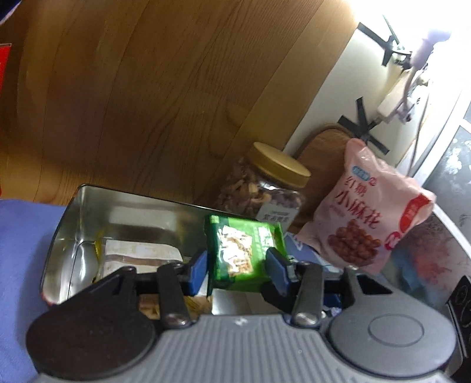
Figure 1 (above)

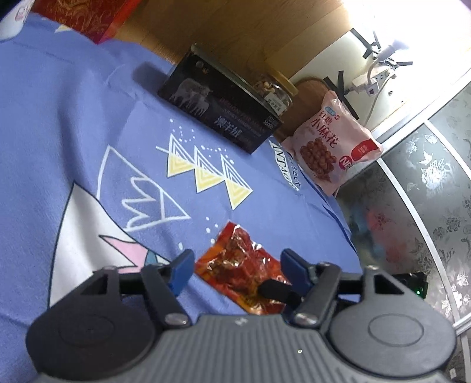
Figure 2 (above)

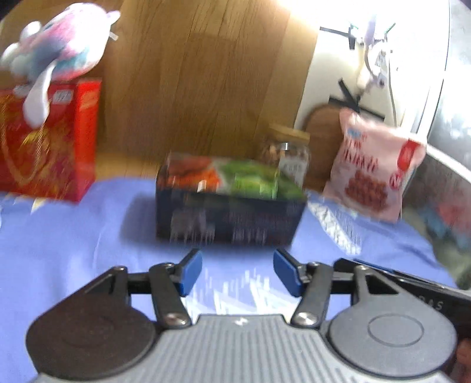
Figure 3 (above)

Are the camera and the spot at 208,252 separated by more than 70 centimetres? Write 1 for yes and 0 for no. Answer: 0
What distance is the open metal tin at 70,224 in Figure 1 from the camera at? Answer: 14.8 centimetres
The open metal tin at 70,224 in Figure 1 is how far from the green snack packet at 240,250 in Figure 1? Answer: 14.7 centimetres
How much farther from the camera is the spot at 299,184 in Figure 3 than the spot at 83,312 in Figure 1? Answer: 38.5 centimetres
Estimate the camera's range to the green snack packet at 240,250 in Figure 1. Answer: 14.7 centimetres
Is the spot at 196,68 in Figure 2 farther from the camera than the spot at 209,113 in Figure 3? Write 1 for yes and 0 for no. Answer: 0
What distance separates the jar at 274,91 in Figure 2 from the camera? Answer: 45.0 centimetres
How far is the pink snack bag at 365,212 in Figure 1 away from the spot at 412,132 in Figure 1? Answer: 35.5 centimetres
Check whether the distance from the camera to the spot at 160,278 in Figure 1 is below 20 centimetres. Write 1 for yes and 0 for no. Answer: 1
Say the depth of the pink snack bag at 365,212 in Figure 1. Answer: 35.3 centimetres
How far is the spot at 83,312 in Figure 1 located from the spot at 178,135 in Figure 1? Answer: 25.1 centimetres
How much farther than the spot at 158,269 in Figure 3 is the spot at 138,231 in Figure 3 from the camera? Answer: 18.5 centimetres
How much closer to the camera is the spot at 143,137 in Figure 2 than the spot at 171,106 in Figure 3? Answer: 17.5 centimetres
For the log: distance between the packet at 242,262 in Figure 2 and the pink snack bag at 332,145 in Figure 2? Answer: 49.4 centimetres
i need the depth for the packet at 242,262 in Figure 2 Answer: 19.8 centimetres
